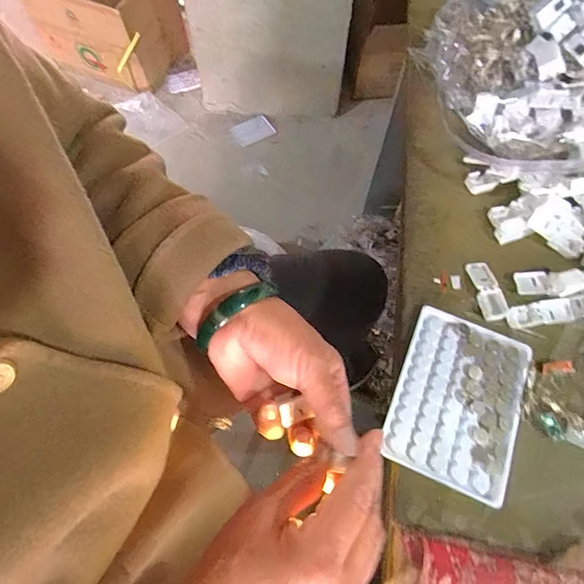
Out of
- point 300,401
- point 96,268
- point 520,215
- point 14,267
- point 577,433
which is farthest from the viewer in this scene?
point 520,215

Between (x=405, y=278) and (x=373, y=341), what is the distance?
0.49 m

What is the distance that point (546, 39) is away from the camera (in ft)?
1.14

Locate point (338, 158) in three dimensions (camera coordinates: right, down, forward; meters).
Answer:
(0.150, -0.431, 1.342)

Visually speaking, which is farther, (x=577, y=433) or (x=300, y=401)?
(x=577, y=433)

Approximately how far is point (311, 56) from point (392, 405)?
3.539 ft

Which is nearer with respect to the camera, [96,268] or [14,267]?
[14,267]

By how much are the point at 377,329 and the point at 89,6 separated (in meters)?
1.20

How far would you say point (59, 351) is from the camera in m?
0.20

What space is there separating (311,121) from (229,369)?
1.21m

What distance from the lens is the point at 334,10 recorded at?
3.416 ft

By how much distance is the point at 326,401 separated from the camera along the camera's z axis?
0.829 feet

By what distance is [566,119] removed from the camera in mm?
373

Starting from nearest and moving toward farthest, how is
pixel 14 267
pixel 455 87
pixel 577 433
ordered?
pixel 14 267, pixel 577 433, pixel 455 87

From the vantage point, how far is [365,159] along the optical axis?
52.14 inches

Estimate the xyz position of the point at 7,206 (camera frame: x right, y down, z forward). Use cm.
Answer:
(-13.0, -3.9, 18.8)

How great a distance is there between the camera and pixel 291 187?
1372 mm

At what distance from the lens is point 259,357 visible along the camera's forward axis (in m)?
0.27

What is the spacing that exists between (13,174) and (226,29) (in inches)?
44.62

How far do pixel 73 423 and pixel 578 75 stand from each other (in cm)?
44.3

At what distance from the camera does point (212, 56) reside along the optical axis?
1.19 metres

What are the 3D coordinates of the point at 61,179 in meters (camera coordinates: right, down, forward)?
(-0.115, -0.056, 0.205)

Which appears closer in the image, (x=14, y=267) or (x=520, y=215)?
(x=14, y=267)
